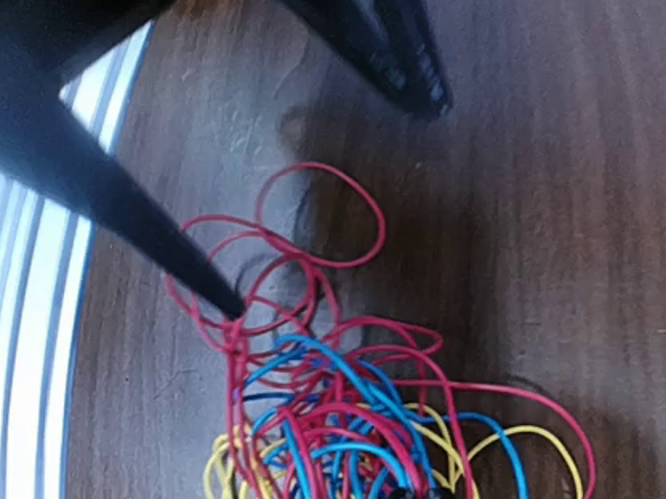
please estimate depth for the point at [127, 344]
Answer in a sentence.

The point at [127, 344] sits about 0.228 metres away.

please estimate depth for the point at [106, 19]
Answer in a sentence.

The point at [106, 19] sits about 0.122 metres away.

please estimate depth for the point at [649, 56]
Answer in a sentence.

The point at [649, 56] sits about 0.190 metres away.

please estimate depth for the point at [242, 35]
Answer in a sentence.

The point at [242, 35] sits about 0.253 metres away.

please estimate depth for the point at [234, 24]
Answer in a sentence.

The point at [234, 24] sits about 0.257 metres away.

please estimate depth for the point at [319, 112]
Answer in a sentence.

The point at [319, 112] sits about 0.228 metres away.

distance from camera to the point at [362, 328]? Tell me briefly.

Estimated at 0.199 metres.

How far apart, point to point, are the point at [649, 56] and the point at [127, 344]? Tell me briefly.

Just about 0.257 metres.

